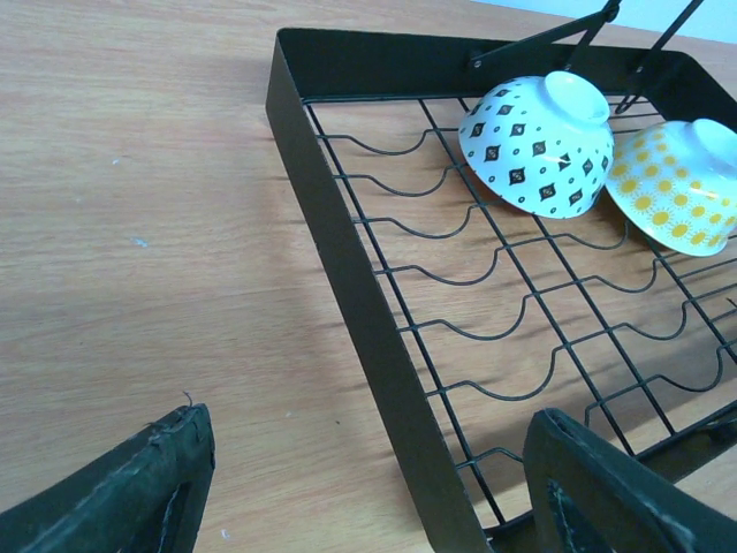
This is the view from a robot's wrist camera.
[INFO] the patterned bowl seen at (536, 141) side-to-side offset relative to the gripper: right 10.5 centimeters
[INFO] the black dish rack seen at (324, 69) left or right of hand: left
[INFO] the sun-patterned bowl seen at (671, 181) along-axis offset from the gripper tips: 24.8 centimeters
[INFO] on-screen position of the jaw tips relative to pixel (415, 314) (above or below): below
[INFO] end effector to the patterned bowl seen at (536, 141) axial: 22.7 centimeters
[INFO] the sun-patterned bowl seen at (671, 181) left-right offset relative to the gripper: right 21.4 centimeters
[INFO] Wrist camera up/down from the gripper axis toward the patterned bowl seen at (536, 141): up
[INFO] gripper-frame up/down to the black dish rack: up 6.4 centimeters
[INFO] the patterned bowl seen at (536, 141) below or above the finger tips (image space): above
